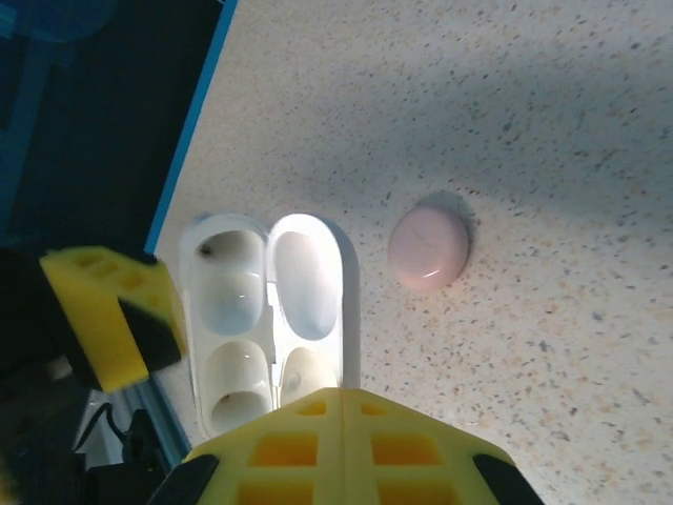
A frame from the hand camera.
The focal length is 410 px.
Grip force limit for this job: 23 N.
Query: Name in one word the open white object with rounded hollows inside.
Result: Case
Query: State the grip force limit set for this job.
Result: 23 N
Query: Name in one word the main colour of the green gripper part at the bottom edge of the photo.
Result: Yellow
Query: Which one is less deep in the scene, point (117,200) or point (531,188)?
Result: point (531,188)
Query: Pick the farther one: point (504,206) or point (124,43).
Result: point (124,43)
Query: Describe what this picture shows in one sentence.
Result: An open white case with rounded hollows and a smooth, round pale pink object sit on a speckled light surface, with yellow and black gripper parts in view.
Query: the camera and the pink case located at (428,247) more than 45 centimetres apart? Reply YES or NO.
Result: NO
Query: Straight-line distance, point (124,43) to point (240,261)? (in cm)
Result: 56.9 centimetres
